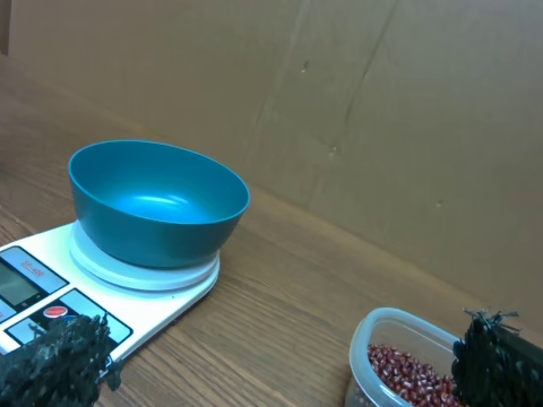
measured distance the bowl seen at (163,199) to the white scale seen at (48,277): 14.7 centimetres
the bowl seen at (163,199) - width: 15.3 centimetres
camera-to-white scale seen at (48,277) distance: 30.0 centimetres
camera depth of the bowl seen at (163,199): 42.1 centimetres
